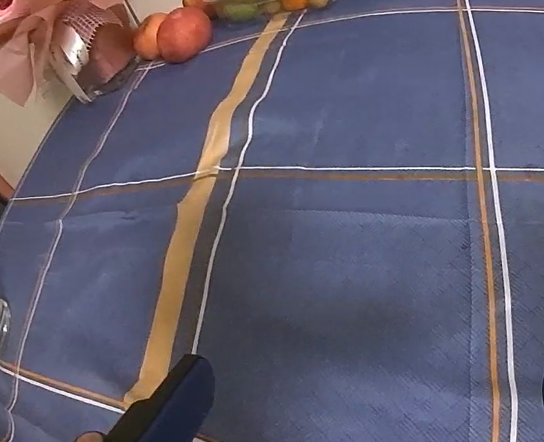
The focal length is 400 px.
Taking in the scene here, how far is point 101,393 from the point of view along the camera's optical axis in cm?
27.0

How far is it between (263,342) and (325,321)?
0.04 m

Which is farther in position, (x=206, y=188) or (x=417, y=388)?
(x=206, y=188)

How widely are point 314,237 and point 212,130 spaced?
0.17m

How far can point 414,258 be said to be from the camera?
8.98 inches

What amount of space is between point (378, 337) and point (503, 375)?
74 mm

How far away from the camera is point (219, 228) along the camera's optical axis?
304 mm

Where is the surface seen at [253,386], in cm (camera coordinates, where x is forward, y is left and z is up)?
(22.6, 1.5, -9.9)

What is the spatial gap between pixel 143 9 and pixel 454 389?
0.71 metres

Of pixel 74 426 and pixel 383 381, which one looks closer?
pixel 383 381

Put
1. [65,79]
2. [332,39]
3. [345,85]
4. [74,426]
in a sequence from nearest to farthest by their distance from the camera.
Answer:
[74,426] < [345,85] < [332,39] < [65,79]

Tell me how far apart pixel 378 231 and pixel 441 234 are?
0.135 feet

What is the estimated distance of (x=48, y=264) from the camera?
389mm

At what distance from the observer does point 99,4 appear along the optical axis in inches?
15.21

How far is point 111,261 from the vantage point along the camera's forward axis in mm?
340

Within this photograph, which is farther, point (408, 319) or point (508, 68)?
point (508, 68)

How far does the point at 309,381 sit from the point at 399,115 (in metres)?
0.21

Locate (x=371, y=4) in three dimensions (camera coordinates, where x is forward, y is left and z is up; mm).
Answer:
(411, -103, 259)

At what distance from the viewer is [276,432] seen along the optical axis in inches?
8.08

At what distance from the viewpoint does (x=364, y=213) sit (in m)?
0.26

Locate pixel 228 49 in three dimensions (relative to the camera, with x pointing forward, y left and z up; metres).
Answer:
(0.466, 0.064, 0.213)

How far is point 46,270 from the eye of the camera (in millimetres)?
384

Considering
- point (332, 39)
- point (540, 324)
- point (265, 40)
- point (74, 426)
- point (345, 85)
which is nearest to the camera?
point (540, 324)
